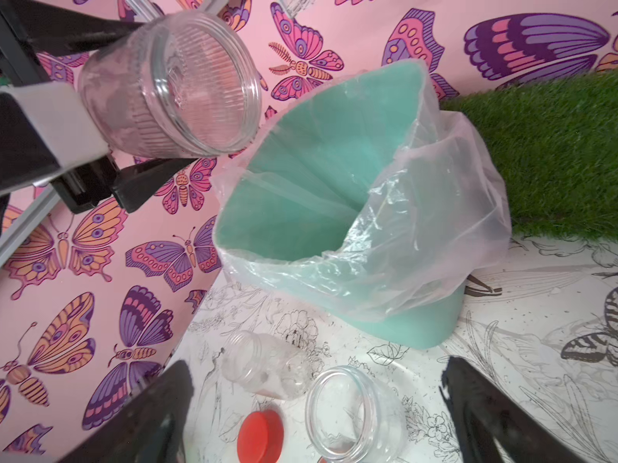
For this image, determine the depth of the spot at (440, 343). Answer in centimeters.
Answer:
33.4
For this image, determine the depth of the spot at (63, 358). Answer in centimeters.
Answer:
61.5
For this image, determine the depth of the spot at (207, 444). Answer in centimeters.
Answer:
48.3
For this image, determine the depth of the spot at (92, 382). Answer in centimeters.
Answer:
65.5
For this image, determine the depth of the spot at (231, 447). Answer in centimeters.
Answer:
44.7
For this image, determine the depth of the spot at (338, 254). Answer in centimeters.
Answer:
15.8
